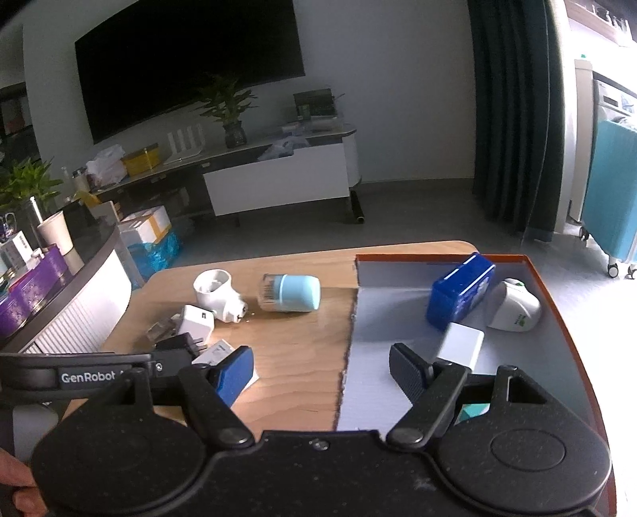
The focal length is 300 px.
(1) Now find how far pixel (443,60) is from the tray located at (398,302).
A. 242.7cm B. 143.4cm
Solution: B.
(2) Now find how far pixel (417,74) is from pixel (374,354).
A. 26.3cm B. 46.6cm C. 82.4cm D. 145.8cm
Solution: D.
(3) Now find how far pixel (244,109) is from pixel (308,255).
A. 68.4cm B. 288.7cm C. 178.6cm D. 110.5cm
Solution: D.
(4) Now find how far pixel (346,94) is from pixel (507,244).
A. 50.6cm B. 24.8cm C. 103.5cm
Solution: C.
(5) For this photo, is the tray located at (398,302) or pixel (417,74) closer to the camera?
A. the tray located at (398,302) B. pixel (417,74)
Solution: A.
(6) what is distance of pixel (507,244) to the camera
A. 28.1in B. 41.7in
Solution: B.
